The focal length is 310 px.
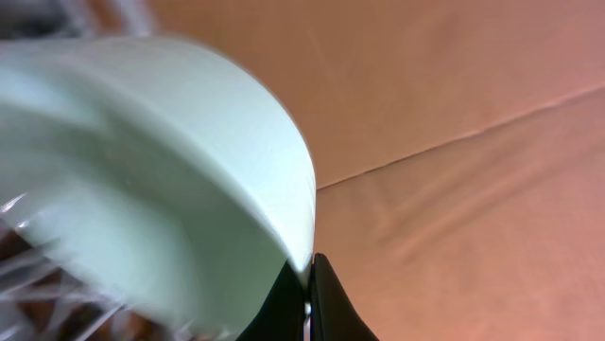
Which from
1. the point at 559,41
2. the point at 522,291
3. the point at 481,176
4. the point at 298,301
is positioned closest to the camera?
the point at 298,301

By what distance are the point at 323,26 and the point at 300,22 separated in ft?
0.070

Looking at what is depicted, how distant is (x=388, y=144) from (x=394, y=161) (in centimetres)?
1.7

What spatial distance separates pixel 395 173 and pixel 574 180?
137 millimetres

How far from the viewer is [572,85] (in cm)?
22.0

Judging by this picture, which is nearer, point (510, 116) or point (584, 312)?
point (510, 116)

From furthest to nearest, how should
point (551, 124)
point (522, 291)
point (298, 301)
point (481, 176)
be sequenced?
point (522, 291) → point (481, 176) → point (551, 124) → point (298, 301)

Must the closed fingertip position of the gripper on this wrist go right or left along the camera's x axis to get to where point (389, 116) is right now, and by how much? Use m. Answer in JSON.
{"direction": "right", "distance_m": 0.080}

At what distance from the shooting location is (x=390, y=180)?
0.292 m

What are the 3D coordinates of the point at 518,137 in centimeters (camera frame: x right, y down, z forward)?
(17.5, -2.5, 24.3)

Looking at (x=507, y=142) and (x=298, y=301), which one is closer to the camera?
(x=298, y=301)

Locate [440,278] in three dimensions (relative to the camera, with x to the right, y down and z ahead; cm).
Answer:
(14.5, 11.3, 31.4)

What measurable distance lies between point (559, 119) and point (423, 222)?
13.5cm

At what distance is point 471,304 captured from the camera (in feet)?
1.029

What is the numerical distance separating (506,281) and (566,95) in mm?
176

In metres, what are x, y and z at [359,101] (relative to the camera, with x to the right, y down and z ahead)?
(0.053, -0.060, 0.273)

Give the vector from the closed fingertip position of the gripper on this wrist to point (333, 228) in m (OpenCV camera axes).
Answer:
(0.036, 0.030, 0.237)

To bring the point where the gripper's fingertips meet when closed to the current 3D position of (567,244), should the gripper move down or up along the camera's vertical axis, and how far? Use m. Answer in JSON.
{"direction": "down", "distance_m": 0.030}

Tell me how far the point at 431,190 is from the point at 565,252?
0.123 m

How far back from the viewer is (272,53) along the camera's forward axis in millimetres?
281

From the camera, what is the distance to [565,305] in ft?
0.925

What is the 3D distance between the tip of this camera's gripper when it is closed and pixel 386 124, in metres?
0.208

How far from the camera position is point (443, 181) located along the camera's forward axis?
27.6 centimetres

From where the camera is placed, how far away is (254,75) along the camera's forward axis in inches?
11.58

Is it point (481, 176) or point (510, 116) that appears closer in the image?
point (510, 116)

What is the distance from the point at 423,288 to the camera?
0.325 m

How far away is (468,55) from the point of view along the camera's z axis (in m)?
0.233
